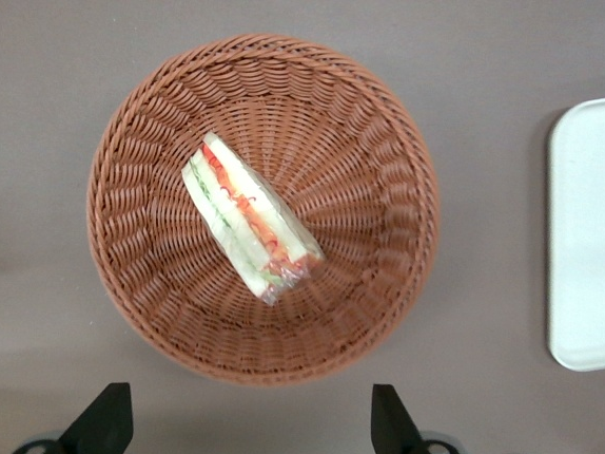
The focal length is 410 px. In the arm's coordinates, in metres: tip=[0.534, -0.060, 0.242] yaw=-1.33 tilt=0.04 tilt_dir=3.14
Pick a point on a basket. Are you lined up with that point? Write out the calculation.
Basket: pixel (307, 116)
Going straight down, the gripper lands at: (267, 304)
Offset right in the picture ≈ 0.032 m
Offset up in the picture ≈ 0.132 m
Picture right, in the arm's axes = (cos(yaw), sin(yaw)) = (cos(-1.33), sin(-1.33)) = (0.238, -0.971)
Picture up, in the arm's axes = (-sin(yaw), cos(yaw)) = (0.971, 0.238)
Move = offset right × picture right + offset up × picture up = 0.032 × (0.238, -0.971) + 0.132 × (0.971, 0.238) = (0.136, 0.000) m
Target = tip + move = (0.534, -0.060) + (0.136, 0.000) = (0.670, -0.060) m
Distance to move = √(0.136² + 0.000²) = 0.136 m
Lined up (within 0.02 m)? 0.136 ≥ 0.02, so no
